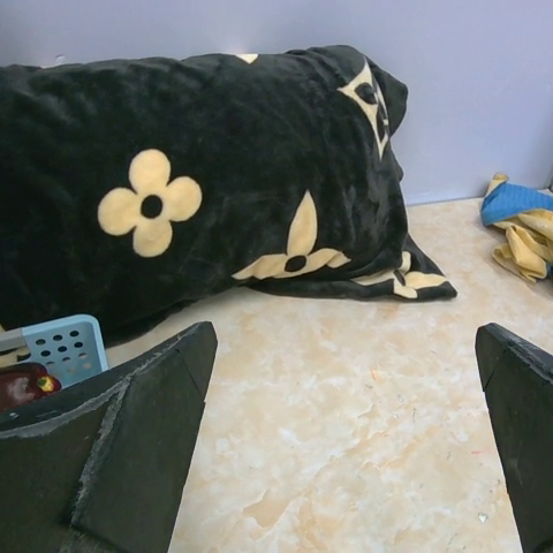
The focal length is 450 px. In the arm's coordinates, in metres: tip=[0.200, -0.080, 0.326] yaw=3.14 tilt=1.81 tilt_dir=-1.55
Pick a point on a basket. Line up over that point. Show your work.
Basket: pixel (67, 345)
Going straight down, the gripper lands: below the image
Offset right in the image ≈ -0.264 m
Offset up in the image ≈ 0.212 m
Image right, in the arm's axes = (cos(yaw), sin(yaw)) = (cos(3.14), sin(3.14)) = (-1.000, 0.002)
Image up, in the arm's axes = (-sin(yaw), cos(yaw)) = (-0.002, -1.000)
Move = offset right · image right + offset up · image up = -0.264 · (-1.000, 0.002) + 0.212 · (-0.002, -1.000) = (0.264, -0.213) m
New position = tip + move = (0.200, -0.080) + (0.264, -0.213) = (0.464, -0.293) m
Length of the move = √(0.264² + (-0.213)²) = 0.339 m
Lined up already (within 0.02 m)? 0.339 ≥ 0.02, so no
